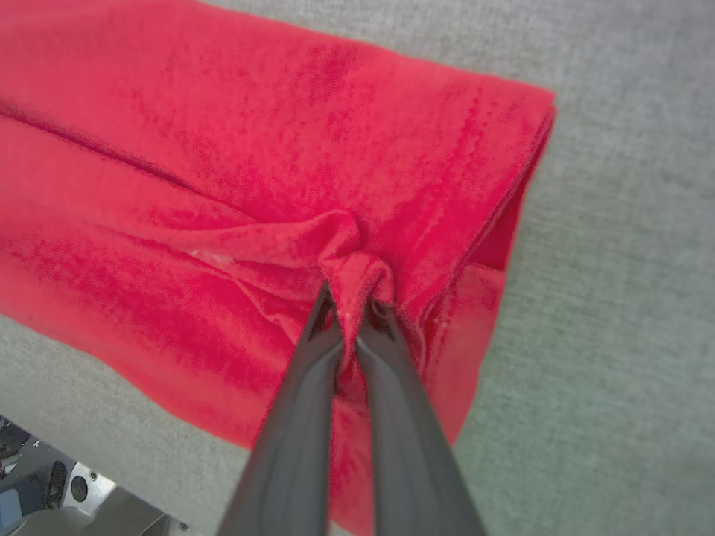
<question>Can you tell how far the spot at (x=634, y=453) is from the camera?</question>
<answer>Depth: 10 centimetres.</answer>
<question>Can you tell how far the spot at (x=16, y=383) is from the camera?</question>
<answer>Depth: 15 centimetres.</answer>
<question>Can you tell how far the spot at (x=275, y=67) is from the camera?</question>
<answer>Depth: 10 centimetres.</answer>
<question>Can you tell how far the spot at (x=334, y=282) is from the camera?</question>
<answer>Depth: 9 centimetres.</answer>
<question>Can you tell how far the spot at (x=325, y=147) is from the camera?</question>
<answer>Depth: 10 centimetres.</answer>
